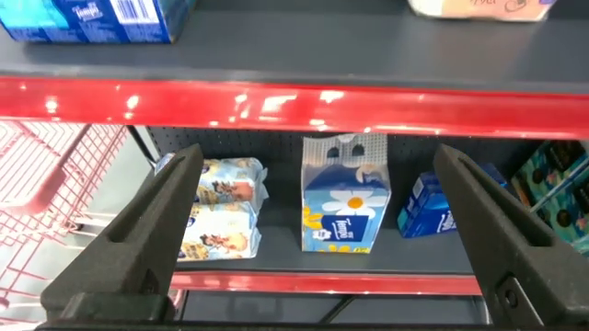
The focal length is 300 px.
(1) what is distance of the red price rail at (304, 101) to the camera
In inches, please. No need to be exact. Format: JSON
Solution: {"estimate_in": 10}
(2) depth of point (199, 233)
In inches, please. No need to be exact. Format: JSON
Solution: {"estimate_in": 20}
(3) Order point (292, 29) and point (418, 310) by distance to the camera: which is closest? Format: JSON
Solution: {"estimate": "point (292, 29)"}
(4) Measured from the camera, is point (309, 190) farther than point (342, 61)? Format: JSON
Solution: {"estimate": true}
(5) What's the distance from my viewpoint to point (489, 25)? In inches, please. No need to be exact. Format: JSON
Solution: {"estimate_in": 13}
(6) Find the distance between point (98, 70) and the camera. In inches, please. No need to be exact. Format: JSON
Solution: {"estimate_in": 11}
